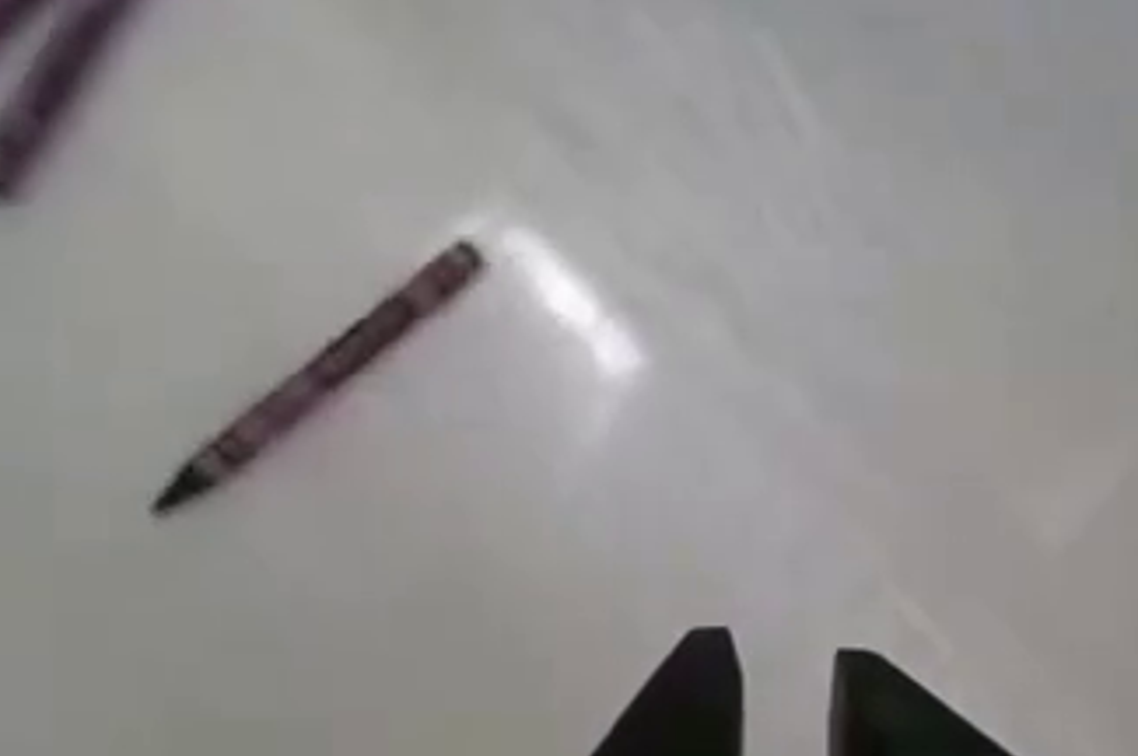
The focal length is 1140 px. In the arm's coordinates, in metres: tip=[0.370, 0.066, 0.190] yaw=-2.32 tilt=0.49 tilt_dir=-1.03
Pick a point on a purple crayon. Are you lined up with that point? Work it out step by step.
Purple crayon: pixel (274, 414)
Where the gripper would land: (622, 659)
Error right in the image ~ -0.079 m
Error up in the image ~ 0.055 m
Image right, in the arm's axes = (cos(yaw), sin(yaw)) = (cos(-2.32), sin(-2.32)) = (-0.681, -0.732)
Image up, in the arm's axes = (-sin(yaw), cos(yaw)) = (0.732, -0.681)
Move = error right * image right + error up * image up = -0.079 * (-0.681, -0.732) + 0.055 * (0.732, -0.681) = (0.094, 0.020) m
Target = tip + move = (0.370, 0.066) + (0.094, 0.020) = (0.464, 0.086) m
Length of the move = sqrt(0.094**2 + 0.020**2) = 0.096 m
Lined up (within 0.02 m)? 0.096 >= 0.02, so no
